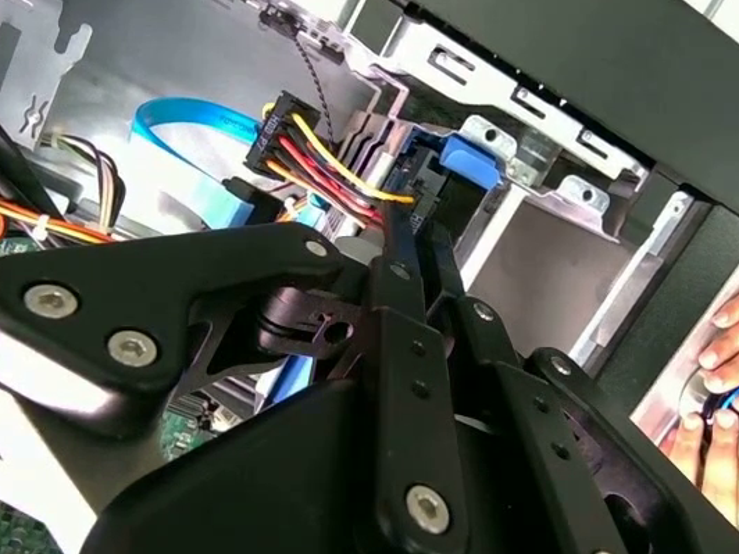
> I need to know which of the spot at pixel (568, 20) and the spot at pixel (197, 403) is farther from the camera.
the spot at pixel (197, 403)
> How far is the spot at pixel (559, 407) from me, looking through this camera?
approximately 9.7 centimeters
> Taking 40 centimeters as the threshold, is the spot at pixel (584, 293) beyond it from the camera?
no
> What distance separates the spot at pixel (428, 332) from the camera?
approximately 10.2 centimeters
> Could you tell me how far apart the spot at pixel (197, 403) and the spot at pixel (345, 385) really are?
approximately 25.2 centimeters
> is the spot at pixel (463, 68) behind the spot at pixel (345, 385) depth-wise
yes
